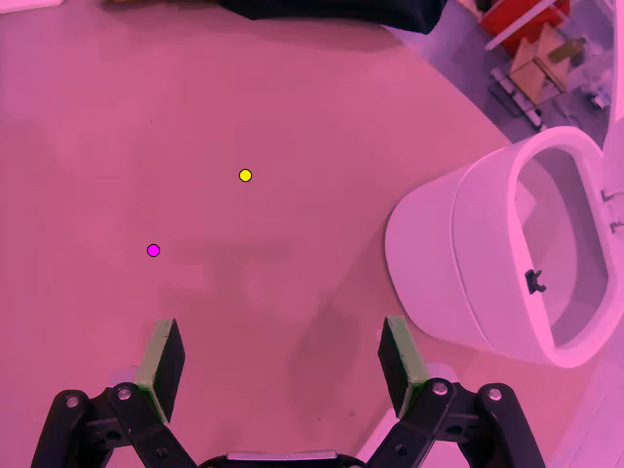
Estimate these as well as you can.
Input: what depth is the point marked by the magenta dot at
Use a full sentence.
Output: The distance between the lens and the point marked by the magenta dot is 0.230 meters.
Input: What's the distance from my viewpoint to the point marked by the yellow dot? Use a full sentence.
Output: The range from the camera to the point marked by the yellow dot is 0.251 meters.
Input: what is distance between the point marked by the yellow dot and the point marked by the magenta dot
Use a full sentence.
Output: The estimated distance from the point marked by the magenta dot to the point marked by the yellow dot is 0.084 meters.
